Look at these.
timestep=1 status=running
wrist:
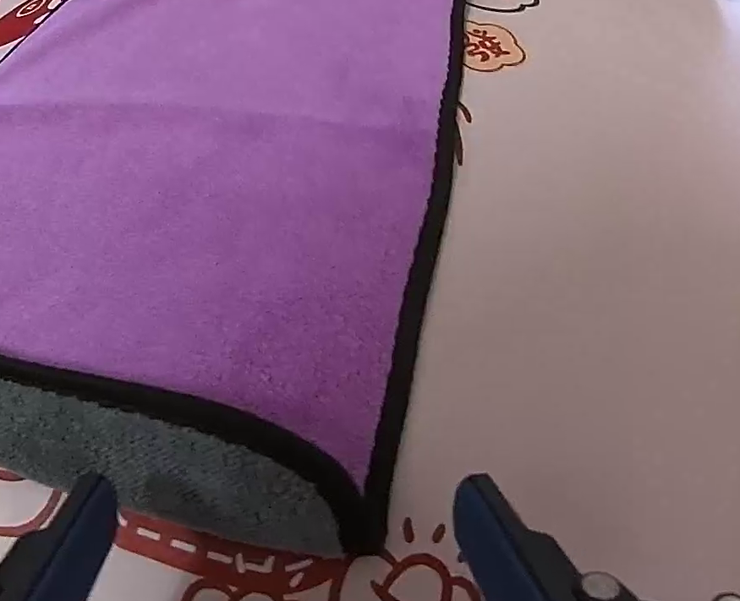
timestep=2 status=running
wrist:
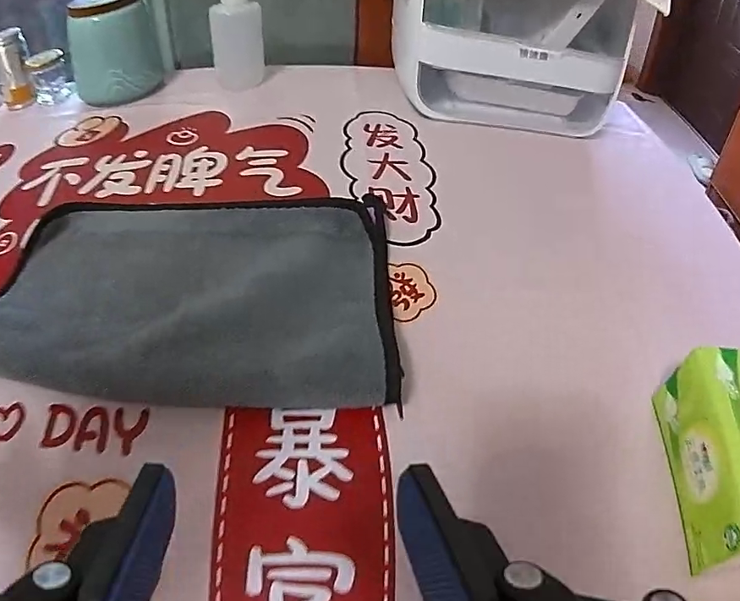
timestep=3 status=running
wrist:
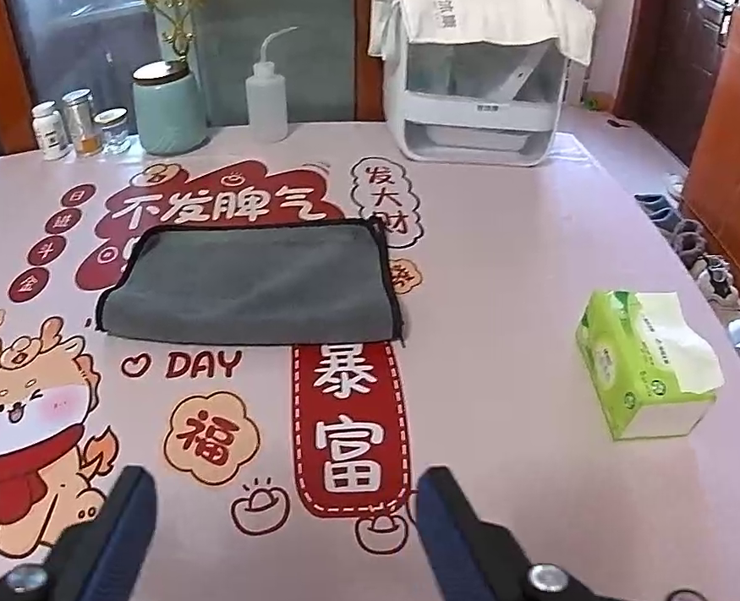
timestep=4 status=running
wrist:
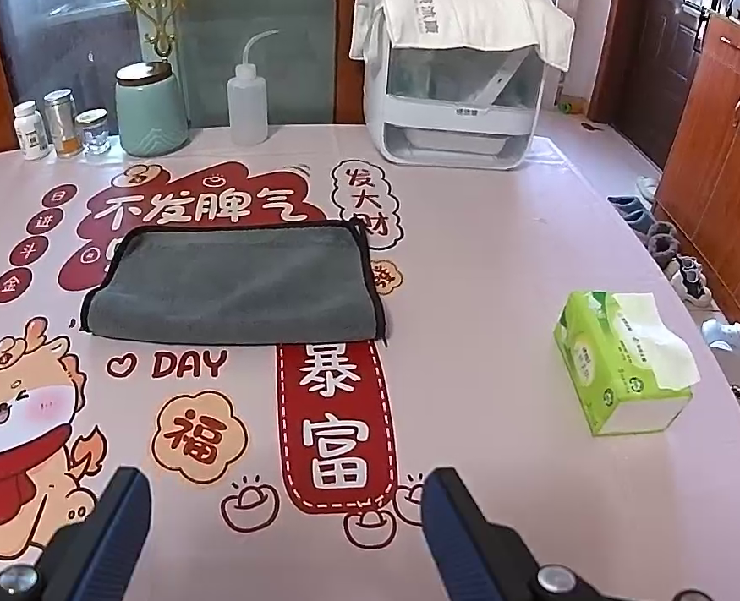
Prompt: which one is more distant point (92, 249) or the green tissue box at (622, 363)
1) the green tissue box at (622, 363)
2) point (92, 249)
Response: 2

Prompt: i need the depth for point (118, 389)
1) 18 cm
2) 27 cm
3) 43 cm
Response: 3

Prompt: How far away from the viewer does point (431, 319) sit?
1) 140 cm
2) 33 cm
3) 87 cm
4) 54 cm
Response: 4

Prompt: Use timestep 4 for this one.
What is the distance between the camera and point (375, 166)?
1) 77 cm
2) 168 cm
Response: 1

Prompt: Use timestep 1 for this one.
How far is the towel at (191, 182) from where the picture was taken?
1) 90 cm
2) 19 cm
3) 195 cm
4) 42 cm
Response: 2

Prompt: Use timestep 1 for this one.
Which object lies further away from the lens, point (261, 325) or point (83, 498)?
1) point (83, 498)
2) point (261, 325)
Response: 2

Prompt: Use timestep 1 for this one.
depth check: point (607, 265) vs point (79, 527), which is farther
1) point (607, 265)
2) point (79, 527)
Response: 1

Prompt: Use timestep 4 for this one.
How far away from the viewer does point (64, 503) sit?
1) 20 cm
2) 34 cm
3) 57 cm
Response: 2

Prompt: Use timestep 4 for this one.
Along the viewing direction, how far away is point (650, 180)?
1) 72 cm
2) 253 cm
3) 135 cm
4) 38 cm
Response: 2

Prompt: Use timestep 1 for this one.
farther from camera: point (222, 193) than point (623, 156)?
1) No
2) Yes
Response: 1

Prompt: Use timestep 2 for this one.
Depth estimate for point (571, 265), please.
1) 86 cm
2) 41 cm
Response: 2

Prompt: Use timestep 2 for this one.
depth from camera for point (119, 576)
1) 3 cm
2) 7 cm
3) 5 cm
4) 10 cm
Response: 2

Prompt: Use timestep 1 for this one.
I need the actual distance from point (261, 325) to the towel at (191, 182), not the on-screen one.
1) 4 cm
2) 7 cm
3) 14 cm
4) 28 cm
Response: 2

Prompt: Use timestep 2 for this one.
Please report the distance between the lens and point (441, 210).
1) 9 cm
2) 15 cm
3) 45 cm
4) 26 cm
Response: 3

